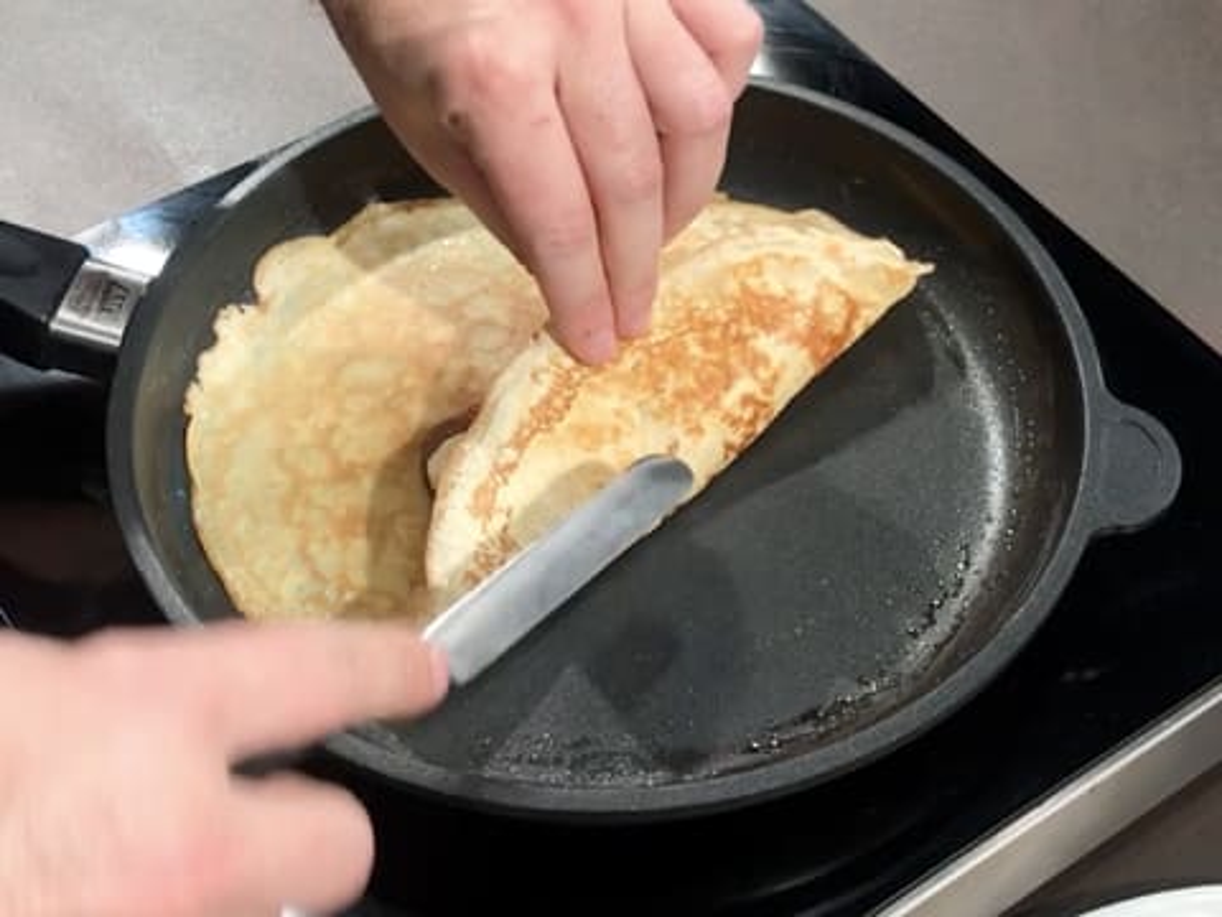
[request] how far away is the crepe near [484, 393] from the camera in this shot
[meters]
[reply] 0.723 m.
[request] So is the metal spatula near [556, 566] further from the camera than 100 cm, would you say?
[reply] Nope.
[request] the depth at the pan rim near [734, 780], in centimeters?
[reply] 59.4 cm.
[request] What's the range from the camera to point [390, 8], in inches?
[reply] 24.3 in.
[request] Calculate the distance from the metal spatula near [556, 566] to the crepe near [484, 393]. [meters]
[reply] 0.117 m.
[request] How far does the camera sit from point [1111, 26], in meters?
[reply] 0.914 m.
